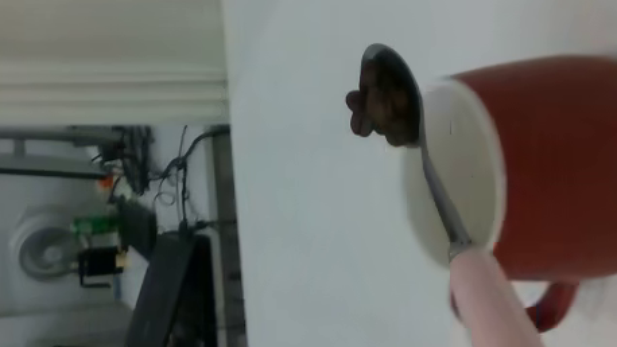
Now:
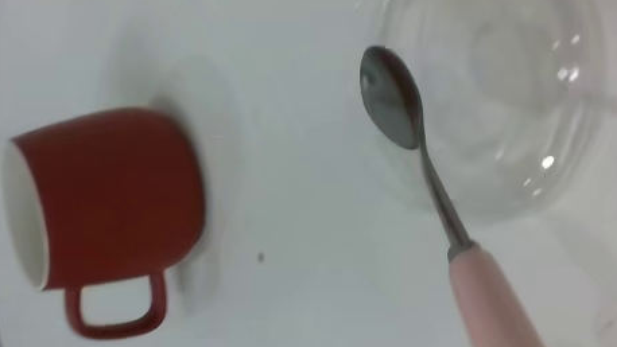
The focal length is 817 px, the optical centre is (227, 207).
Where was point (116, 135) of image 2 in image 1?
[604, 107]
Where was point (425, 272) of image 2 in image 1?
out of view
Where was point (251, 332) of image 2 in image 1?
out of view
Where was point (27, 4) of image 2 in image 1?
out of view
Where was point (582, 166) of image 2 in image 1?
out of view
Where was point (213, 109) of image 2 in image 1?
out of view
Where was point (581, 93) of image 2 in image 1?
out of view
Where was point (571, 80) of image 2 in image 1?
out of view
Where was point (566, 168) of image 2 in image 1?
out of view
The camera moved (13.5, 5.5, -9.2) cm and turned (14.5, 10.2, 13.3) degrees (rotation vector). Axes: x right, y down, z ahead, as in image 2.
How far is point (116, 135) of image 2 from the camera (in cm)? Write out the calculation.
Same point in image 1: (604, 107)
Lens distortion: small
Corrected for the turn = (604, 107) rotated by (-14.5, -10.2, -13.3) degrees = (430, 251)
Disparity in x = 430 − 116 = 314 px
Pixels from centre = 430 − 227 = 203 px
Depth = (focal length × move right − pixels from centre × move ahead) / disparity = (817 × 13.5 − 203 × (-9.2)) / 314 = (11029.5 − (-1867.6)) / 314 = 12897.1 / 314 = 41.1 cm
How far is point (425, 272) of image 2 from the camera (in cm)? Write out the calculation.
Same point in image 1: out of view, so can't triangulate
Depth ≈ 29.2 cm
